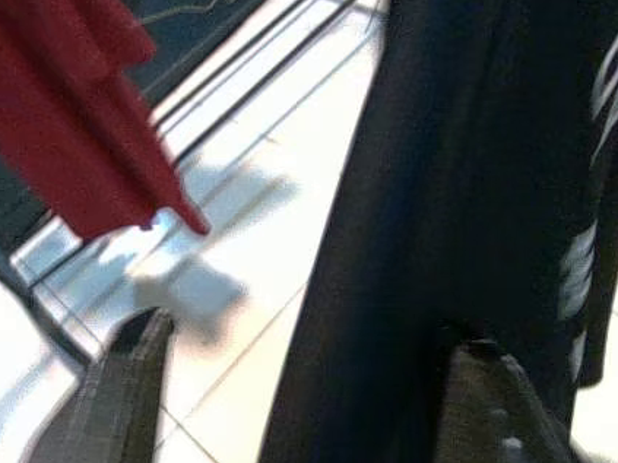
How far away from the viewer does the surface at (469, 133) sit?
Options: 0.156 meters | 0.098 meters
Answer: 0.098 meters
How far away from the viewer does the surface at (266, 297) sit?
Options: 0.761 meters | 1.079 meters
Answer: 1.079 meters
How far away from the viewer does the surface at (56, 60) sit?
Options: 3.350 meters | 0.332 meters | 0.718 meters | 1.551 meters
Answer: 0.718 meters
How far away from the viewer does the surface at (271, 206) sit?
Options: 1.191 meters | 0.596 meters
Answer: 1.191 meters
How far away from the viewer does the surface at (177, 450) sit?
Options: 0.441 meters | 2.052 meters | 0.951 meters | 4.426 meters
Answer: 0.951 meters
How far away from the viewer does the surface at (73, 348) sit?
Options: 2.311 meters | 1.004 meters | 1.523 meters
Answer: 1.004 meters
